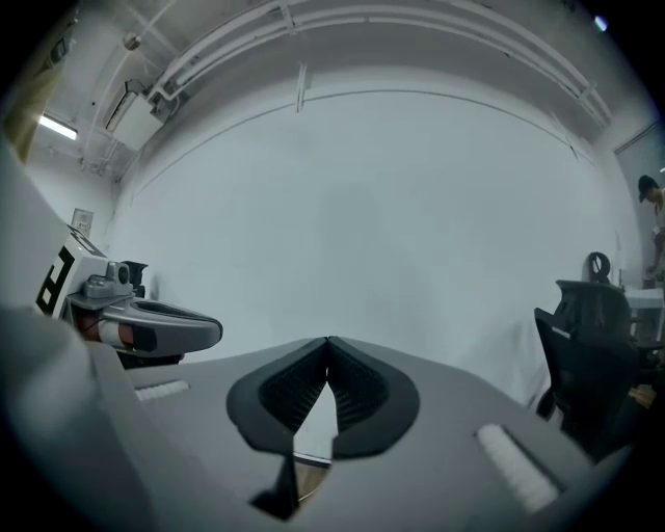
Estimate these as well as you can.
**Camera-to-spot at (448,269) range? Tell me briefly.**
Approximately 53.0 centimeters.

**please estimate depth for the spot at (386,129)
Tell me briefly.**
Somewhere near 62.3 centimeters.

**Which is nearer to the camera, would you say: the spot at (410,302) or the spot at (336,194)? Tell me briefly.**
The spot at (410,302), it seems.

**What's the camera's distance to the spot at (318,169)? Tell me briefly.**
67.4 centimeters or so.

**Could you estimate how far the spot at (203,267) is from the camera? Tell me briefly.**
About 77.6 centimeters.

